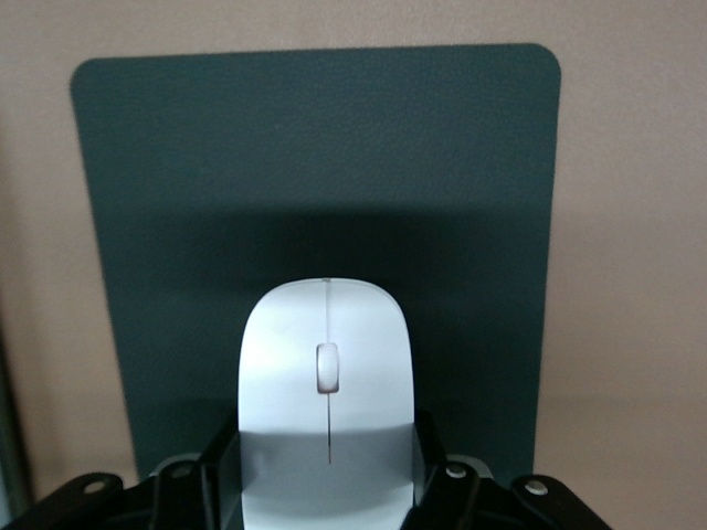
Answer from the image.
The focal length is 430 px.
Question: depth check: the spot at pixel (594, 417) beyond the spot at pixel (354, 194)? Reply YES or NO.
Answer: YES

Question: depth check: the spot at pixel (530, 321) beyond the spot at pixel (412, 38)? Reply YES or NO.
Answer: YES

Question: depth check: the spot at pixel (562, 325) beyond the mouse at (326, 387)? Reply YES or NO.
Answer: YES

Question: Any idea how far the spot at pixel (91, 428) is from the mouse at (326, 387)? In centimetres, please.
Answer: 10.6

Question: Looking at this photo, what's the depth of the spot at pixel (91, 428)? In centimetres, please.
Answer: 17.2

Question: What is the true 3D distance from the spot at pixel (412, 38) to the spot at pixel (594, 417)? In centimetres, please.
Answer: 16.1

